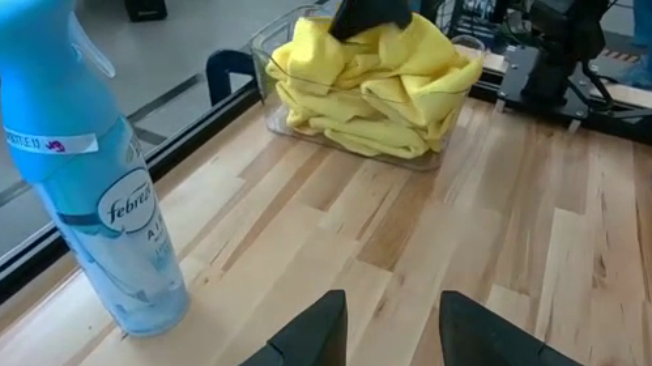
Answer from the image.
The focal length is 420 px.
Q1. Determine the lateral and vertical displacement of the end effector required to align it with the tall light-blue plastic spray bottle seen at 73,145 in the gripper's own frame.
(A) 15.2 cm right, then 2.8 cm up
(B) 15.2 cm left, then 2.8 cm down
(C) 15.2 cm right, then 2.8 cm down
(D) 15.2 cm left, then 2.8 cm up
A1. (D) 15.2 cm left, then 2.8 cm up

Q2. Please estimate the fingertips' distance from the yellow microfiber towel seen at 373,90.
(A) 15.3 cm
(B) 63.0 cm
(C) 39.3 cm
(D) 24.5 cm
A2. (C) 39.3 cm

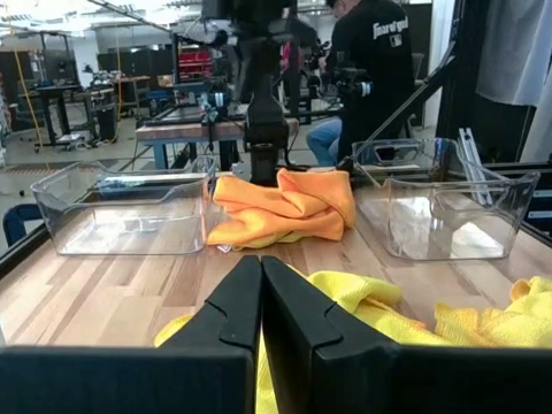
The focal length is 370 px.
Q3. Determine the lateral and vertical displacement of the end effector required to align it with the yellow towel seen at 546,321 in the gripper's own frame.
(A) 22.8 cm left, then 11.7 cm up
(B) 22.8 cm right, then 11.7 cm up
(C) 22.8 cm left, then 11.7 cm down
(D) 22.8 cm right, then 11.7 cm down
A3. (D) 22.8 cm right, then 11.7 cm down

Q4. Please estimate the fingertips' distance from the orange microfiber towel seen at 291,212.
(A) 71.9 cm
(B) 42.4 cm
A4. (B) 42.4 cm

